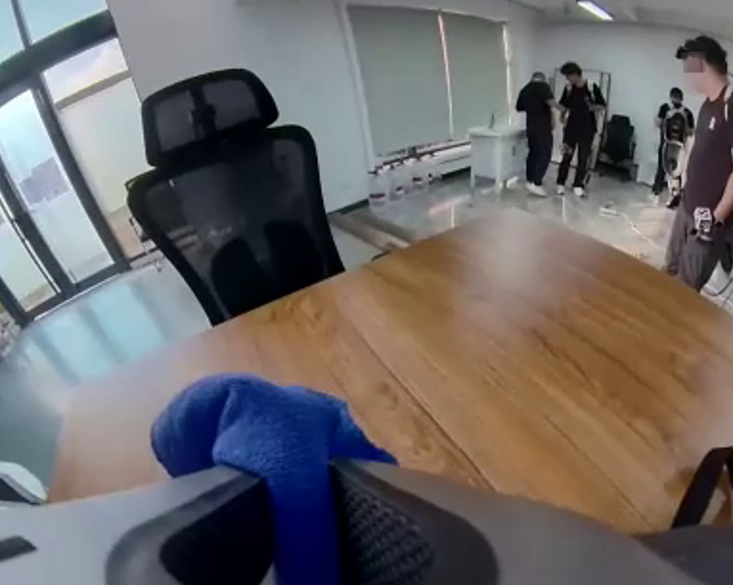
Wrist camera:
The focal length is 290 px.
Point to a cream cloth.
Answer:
I don't see the cream cloth anywhere in the frame.
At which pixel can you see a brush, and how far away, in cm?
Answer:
This photo doesn't show any brush.
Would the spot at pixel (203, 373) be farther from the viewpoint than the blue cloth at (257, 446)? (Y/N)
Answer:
Y
